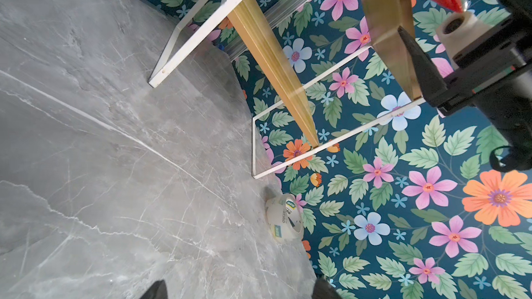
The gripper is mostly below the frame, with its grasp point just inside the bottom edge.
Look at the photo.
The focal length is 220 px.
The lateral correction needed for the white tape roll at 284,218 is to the right.
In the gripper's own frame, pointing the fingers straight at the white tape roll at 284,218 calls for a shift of 0.095 m to the right and 0.216 m down.
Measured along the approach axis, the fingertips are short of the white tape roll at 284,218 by 0.317 m.
